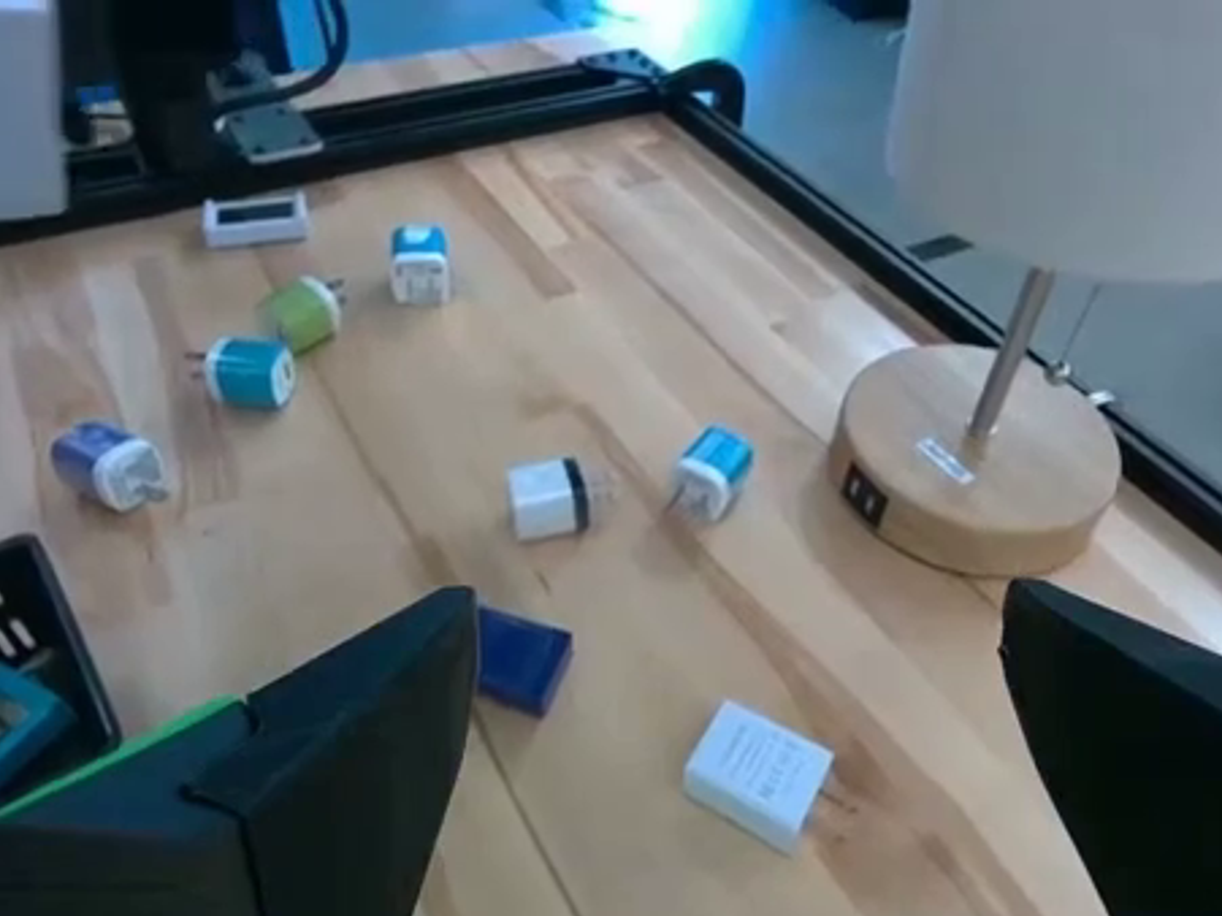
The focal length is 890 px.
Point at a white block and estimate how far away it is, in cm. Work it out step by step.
Pixel: (757, 768)
Edge pixels: (696, 746), (810, 803)
Span in the image = sqrt((810 - 696)^2 + (803 - 746)^2) = 127 px
Real span: about 4.6 cm
Distance from the camera = focal length * real span / span in the image = 890 * 4.6 / 127 = 32.2 cm
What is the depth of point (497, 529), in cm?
42.1
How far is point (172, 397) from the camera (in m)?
0.467
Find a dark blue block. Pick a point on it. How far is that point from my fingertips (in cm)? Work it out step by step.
Where the fingertips would meet: pixel (763, 634), depth: about 10.9 cm
Dark blue block: pixel (524, 649), depth: about 35.8 cm
Ahead = object depth - fingertip depth = 35.8 - 10.9 = 24.9 cm
Right of the fingertips: about -7.3 cm
Down from the fingertips: about 4.9 cm
Distance = sqrt(ahead^2 + right^2 + down^2) = sqrt(24.9^2 + (-7.3)^2 + 4.9^2) = 26.4 cm
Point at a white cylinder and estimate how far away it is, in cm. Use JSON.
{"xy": [1120, 134], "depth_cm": 26.5}
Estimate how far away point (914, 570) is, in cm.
42.3
